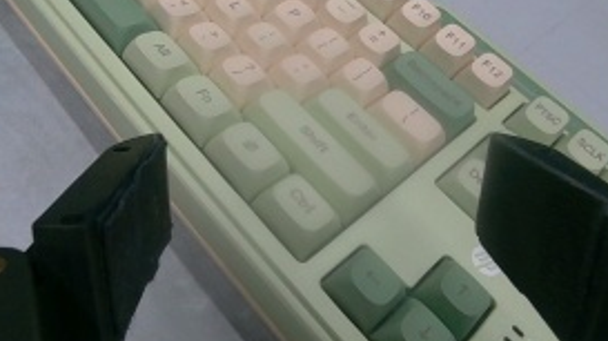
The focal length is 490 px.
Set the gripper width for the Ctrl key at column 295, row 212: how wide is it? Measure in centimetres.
about 2.2 centimetres

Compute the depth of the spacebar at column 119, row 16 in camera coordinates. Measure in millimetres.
about 168 millimetres

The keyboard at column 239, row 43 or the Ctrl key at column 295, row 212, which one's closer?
the Ctrl key

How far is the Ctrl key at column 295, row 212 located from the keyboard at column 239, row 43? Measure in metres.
about 0.073 metres

